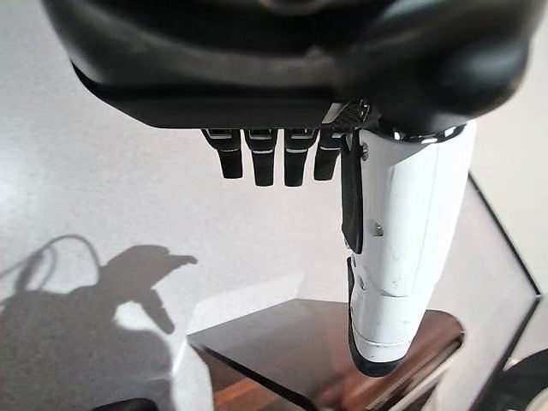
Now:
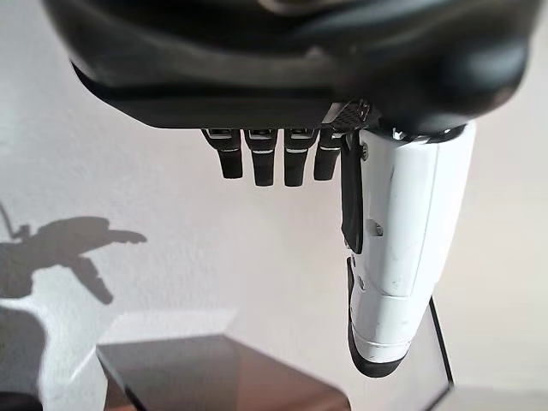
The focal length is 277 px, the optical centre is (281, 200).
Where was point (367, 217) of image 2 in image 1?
on the gripper
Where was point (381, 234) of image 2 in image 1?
on the gripper
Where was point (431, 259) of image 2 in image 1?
on the gripper
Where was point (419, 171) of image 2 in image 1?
on the gripper
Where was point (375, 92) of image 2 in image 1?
on the gripper
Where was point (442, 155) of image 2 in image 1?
on the gripper
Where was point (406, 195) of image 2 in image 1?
on the gripper
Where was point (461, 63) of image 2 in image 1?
on the gripper
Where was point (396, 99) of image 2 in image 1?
on the gripper
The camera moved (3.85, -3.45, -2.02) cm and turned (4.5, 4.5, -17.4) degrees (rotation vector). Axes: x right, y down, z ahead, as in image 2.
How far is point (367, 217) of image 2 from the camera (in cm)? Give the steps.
In image 1: it moves with the camera, so can't triangulate
Depth by eye ~ 8.7 cm
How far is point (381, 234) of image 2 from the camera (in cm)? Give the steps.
In image 1: it moves with the camera, so can't triangulate
Depth by eye ~ 8.6 cm
